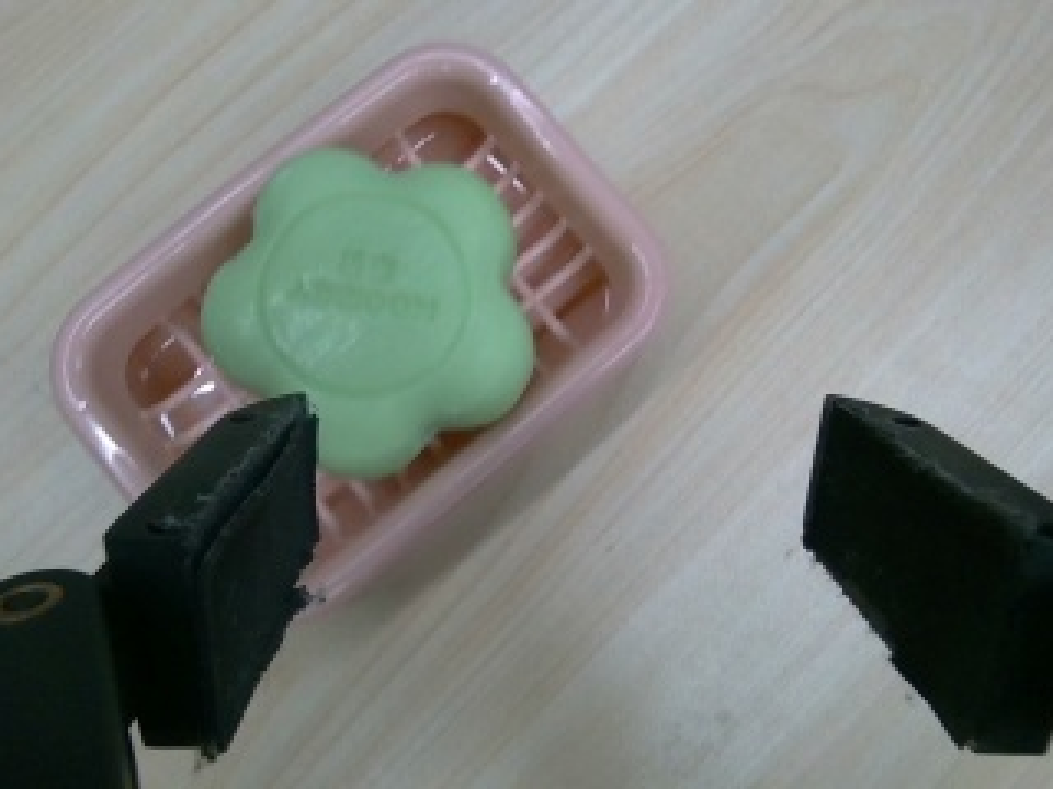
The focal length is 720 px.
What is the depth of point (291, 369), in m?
0.132
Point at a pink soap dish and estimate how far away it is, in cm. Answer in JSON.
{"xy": [445, 106], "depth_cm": 16.6}
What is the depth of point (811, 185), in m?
0.192
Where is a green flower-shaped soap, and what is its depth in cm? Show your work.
Pixel: (363, 313)
Edge pixels: (264, 190), (499, 416)
Size in the image = sqrt((499 - 264)**2 + (416 - 190)**2) = 326 px
Real size ~ 6.3 cm
Distance from the camera = focal length * real size / size in the image = 720 * 6.3 / 326 = 13.9 cm
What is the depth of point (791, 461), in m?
0.183
